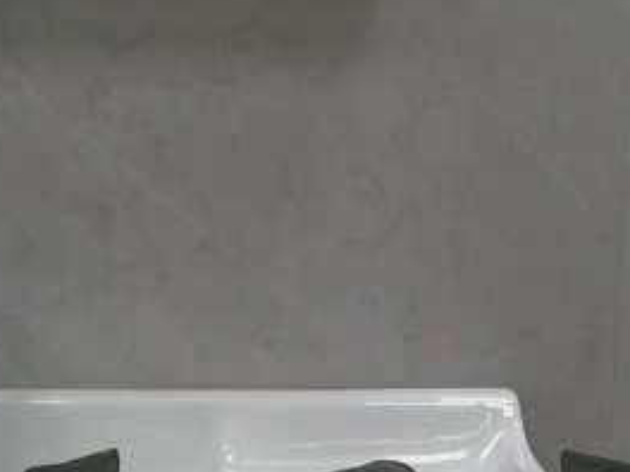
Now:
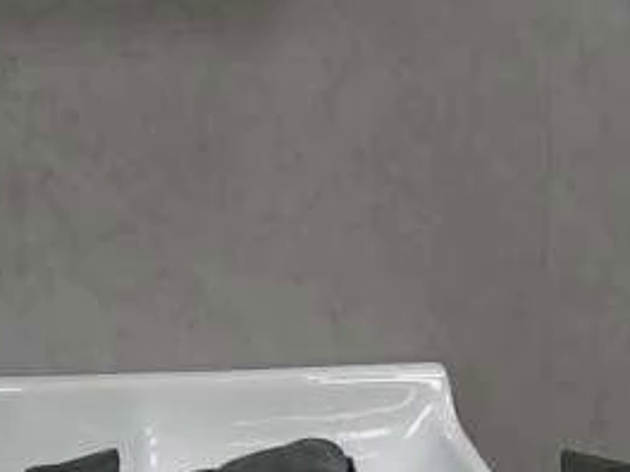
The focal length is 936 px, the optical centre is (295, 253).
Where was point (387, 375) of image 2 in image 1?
[461, 399]
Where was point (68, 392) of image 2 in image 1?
[150, 406]
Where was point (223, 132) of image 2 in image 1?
[305, 158]
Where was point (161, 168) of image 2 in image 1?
[244, 191]
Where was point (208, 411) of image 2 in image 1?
[285, 428]
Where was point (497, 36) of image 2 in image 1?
[576, 69]
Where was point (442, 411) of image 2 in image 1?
[513, 436]
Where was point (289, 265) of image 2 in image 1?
[366, 288]
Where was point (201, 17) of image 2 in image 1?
[288, 47]
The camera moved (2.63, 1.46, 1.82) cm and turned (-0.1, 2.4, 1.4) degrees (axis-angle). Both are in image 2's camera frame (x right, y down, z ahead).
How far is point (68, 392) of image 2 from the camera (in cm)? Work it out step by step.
In image 1: (150, 406)
Lens distortion: small
Corrected for the turn = (150, 406) rotated by (0.1, -2.4, -1.4) degrees = (113, 409)
Disparity in x = 113 − 68 = 45 px
Pixels from centre = 113 − 295 = -182 px
Depth = (focal length × move right − pixels from centre × move ahead) ÷ disparity = (936 × 2.63 − (-182) × 1.82) ÷ 45 = (2461.68 − (-331.24)) ÷ 45 = 2792.92 ÷ 45 = 62.1 cm
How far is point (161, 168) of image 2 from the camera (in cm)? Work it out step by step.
In image 1: (244, 191)
Lens distortion: small
Corrected for the turn = (244, 191) rotated by (0.1, -2.4, -1.4) degrees = (203, 191)
Disparity in x = 203 − 161 = 42 px
Pixels from centre = 203 − 295 = -92 px
Depth = (focal length × move right − pixels from centre × move ahead) ÷ disparity = (936 × 2.63 − (-92) × 1.82) ÷ 42 = (2461.68 − (-167.44)) ÷ 42 = 2629.12 ÷ 42 = 62.6 cm
